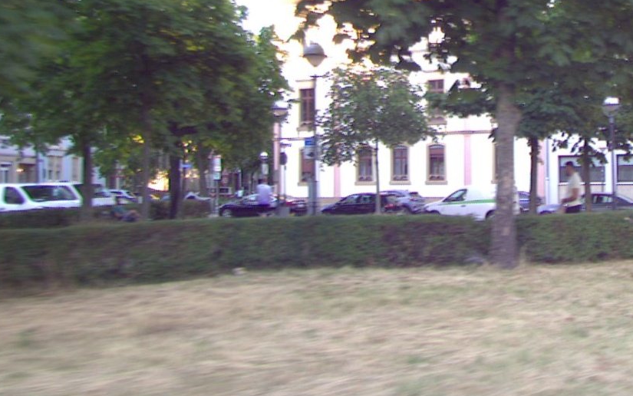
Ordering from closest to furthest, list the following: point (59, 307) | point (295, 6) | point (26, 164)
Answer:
point (59, 307), point (295, 6), point (26, 164)

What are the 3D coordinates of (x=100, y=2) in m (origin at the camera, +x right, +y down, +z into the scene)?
(-4.39, -3.93, 16.78)

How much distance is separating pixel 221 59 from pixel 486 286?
1174 cm

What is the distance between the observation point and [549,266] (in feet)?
35.1

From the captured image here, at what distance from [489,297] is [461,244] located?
3856 millimetres

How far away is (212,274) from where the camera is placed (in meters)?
11.2

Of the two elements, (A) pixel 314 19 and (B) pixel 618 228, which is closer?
(A) pixel 314 19

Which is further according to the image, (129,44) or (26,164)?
(26,164)

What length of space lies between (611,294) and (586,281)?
97 cm

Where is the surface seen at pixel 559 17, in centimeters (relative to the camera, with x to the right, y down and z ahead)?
(333, -240, 1004)

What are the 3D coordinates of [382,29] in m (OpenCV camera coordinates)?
(0.82, -2.00, 9.35)

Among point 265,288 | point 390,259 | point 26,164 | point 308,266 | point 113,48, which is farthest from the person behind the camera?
point 26,164

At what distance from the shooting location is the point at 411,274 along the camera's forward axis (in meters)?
9.84

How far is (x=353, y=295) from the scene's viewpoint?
8418 mm

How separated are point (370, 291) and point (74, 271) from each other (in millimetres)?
3851

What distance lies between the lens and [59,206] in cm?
2649

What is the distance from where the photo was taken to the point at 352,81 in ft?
109

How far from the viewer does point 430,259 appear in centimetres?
1184

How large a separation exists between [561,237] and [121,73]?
11385 mm

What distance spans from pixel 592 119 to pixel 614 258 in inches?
522

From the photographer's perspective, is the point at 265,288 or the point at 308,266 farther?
the point at 308,266

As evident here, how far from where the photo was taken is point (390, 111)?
30.9m

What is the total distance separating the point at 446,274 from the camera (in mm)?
9860
